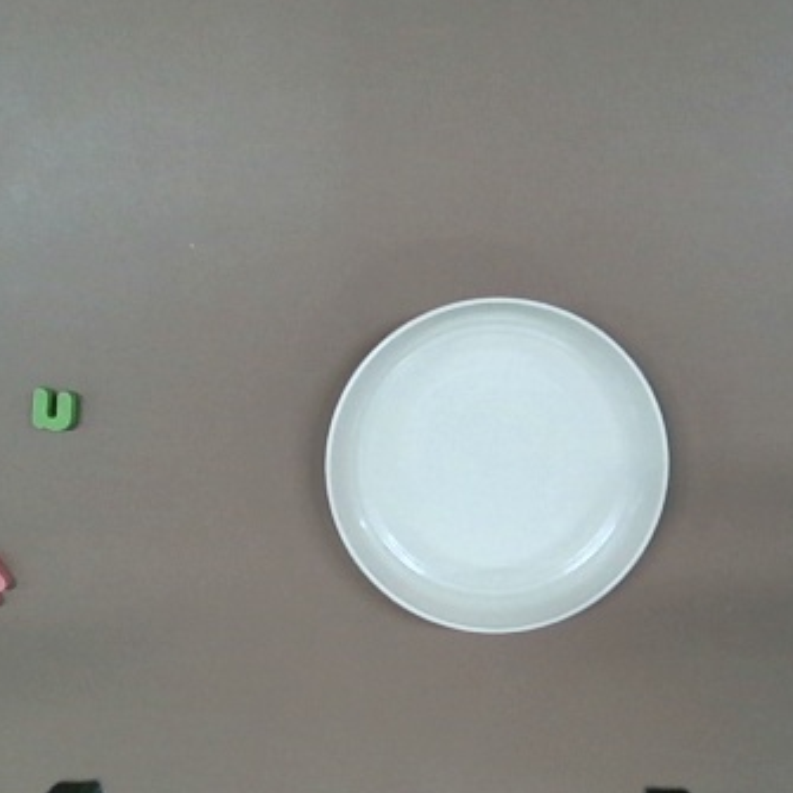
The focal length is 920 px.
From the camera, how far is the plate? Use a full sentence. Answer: The plate appears at a camera distance of 54.6cm.
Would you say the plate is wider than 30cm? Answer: nope
